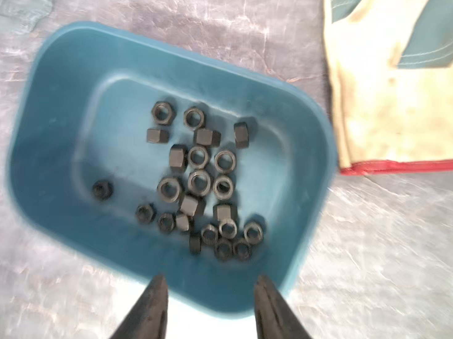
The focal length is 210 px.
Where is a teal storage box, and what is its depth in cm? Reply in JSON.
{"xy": [103, 72], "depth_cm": 21.3}
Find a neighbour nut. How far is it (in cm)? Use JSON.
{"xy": [177, 158], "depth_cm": 19.4}
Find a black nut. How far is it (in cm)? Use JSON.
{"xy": [241, 131], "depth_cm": 18.8}
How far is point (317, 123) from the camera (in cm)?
14.0
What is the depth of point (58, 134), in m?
0.200
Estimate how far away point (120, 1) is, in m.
0.222
